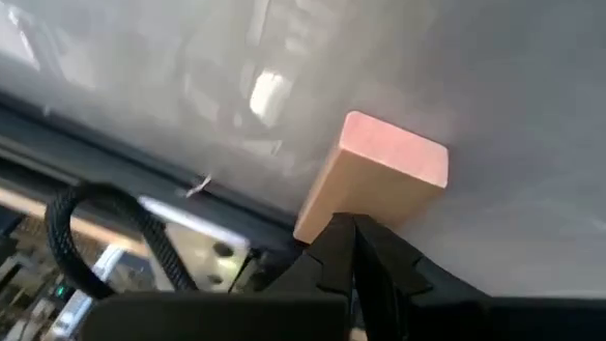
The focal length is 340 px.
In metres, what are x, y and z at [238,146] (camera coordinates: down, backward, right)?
(-0.009, -0.123, -0.023)

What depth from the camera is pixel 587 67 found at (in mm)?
67

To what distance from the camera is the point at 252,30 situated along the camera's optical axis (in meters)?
0.084

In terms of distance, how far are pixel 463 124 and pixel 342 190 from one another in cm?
3.7

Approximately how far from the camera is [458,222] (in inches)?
4.74

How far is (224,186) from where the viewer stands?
146 millimetres

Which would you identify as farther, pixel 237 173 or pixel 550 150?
pixel 237 173

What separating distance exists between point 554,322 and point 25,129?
176 millimetres

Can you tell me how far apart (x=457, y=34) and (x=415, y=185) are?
0.038 m

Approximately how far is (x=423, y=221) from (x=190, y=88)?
0.095m

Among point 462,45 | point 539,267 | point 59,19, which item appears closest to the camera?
point 462,45

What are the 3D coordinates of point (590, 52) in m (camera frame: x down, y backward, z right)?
(-0.024, -0.064, 0.057)

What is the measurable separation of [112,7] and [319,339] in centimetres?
9.8

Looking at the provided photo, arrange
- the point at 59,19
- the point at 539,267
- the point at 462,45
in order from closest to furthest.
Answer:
the point at 462,45
the point at 59,19
the point at 539,267

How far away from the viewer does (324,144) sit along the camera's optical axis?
10.8 cm

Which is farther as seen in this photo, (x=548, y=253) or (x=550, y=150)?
(x=548, y=253)

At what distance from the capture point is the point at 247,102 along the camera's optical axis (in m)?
0.104

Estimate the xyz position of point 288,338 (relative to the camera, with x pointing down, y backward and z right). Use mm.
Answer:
(18, -36, -2)

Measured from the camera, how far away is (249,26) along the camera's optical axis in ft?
0.273

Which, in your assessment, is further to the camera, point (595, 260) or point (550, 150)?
point (595, 260)

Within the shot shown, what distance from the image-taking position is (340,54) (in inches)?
3.21

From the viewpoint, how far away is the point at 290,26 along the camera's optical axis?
0.080m

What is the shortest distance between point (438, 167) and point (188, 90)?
0.079 meters
